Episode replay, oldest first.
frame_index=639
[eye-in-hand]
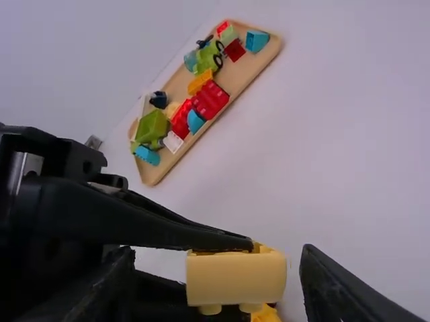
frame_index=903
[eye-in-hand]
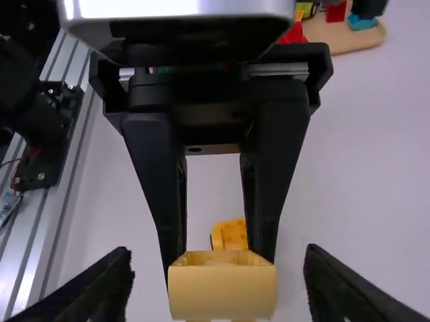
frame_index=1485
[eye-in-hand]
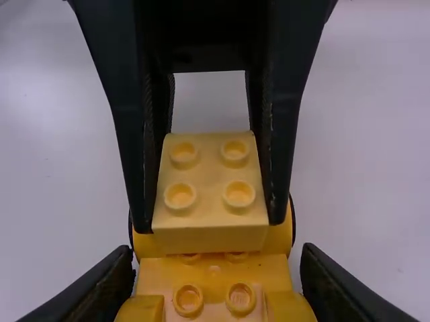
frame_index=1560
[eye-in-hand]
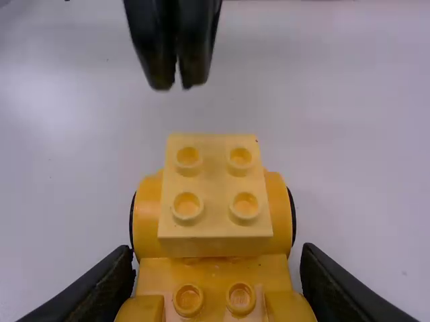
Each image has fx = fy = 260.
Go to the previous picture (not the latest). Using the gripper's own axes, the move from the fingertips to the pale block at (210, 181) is 3 millimetres left, 32 millimetres up and 2 millimetres forward.
